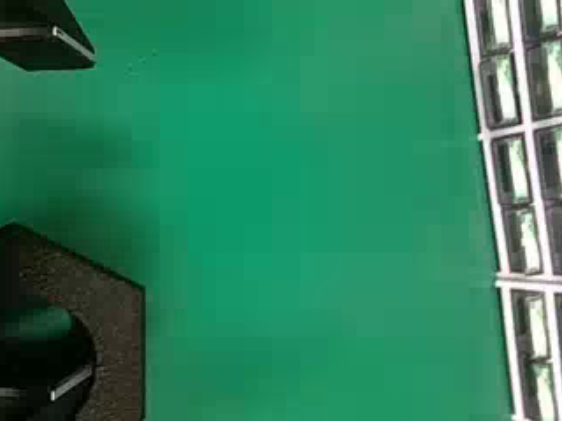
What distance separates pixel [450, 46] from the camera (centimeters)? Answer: Pixel [450, 46] sits about 40.4 cm away.
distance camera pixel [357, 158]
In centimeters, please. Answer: 31.8 cm from the camera.
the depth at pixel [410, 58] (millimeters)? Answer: Approximately 364 mm.
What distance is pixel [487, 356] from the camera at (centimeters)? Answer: 41.4 cm or so.
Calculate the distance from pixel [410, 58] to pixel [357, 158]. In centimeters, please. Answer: Somewhere around 12.8 cm.
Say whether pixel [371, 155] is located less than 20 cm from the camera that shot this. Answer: No
